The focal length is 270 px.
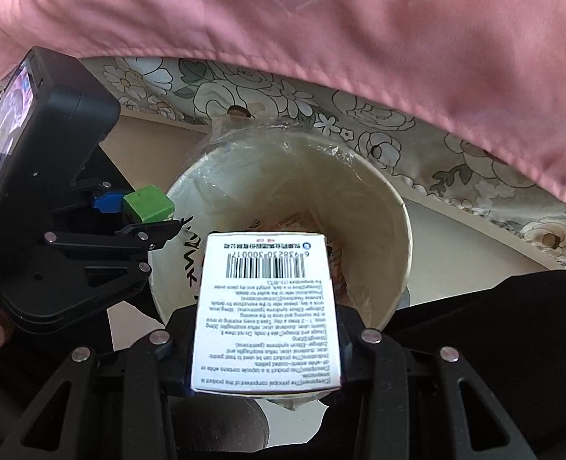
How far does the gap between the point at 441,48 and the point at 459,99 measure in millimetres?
31

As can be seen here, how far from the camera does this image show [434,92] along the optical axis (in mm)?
114

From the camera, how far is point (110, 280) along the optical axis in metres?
0.115

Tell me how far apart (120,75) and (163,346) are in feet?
0.959

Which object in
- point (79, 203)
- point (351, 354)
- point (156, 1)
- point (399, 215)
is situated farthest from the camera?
point (399, 215)

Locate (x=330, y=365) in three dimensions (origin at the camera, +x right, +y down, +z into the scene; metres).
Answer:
(0.014, 0.039, 0.070)

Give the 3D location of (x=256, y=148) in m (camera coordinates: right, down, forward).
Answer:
(-0.025, -0.080, 0.254)

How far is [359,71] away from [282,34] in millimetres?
48

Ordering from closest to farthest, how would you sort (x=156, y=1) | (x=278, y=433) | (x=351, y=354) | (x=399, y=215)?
(x=351, y=354), (x=156, y=1), (x=399, y=215), (x=278, y=433)

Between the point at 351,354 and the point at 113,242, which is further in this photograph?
the point at 113,242

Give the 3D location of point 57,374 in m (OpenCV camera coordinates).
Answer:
(-0.064, 0.044, 0.049)

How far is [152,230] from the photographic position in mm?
165

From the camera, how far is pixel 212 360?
6.9 centimetres

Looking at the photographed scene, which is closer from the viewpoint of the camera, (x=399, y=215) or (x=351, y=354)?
(x=351, y=354)

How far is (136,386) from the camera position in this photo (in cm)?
5.4

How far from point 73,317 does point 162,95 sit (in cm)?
23.1

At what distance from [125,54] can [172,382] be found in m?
0.232

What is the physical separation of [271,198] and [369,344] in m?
0.317

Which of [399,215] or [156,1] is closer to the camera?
[156,1]

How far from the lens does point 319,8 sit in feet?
0.319

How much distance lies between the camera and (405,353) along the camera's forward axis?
71mm

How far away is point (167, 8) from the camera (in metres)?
0.111

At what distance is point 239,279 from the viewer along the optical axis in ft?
0.275
